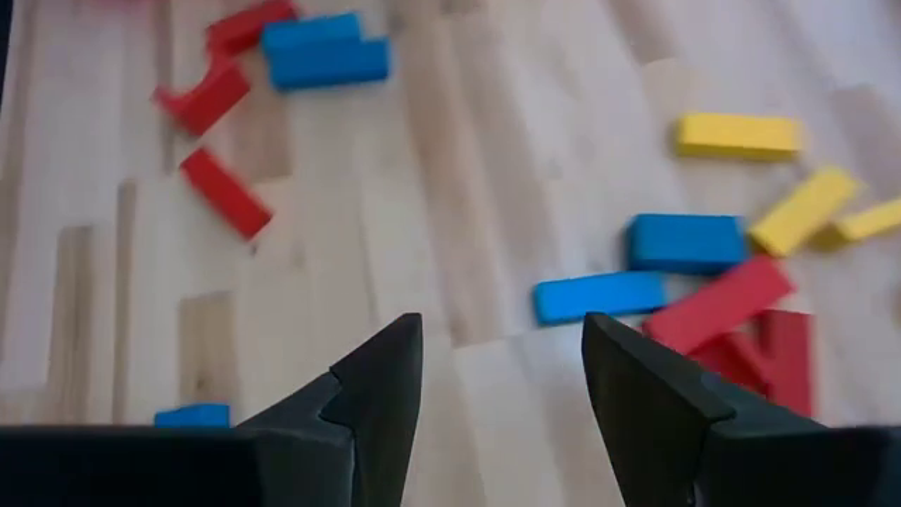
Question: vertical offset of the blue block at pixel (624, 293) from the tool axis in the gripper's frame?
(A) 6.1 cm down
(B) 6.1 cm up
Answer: A

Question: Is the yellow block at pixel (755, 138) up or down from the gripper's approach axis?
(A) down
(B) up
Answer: B

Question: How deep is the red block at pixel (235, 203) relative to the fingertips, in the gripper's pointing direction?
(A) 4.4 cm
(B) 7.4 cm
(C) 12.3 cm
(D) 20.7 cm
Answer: D

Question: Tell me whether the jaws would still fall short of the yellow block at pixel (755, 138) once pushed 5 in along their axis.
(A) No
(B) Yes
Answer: B

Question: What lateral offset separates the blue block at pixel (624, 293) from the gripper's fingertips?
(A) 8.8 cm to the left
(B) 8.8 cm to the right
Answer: B

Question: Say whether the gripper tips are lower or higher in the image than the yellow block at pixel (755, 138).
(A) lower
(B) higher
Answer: A

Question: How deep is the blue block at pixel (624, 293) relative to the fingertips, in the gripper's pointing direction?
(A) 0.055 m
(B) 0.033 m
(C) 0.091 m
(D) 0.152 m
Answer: D

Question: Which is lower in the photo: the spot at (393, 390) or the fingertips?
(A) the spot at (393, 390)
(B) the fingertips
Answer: A

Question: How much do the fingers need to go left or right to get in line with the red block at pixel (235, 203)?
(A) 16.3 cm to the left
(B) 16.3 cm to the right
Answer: A

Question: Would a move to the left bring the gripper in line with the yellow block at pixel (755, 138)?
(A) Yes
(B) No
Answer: B

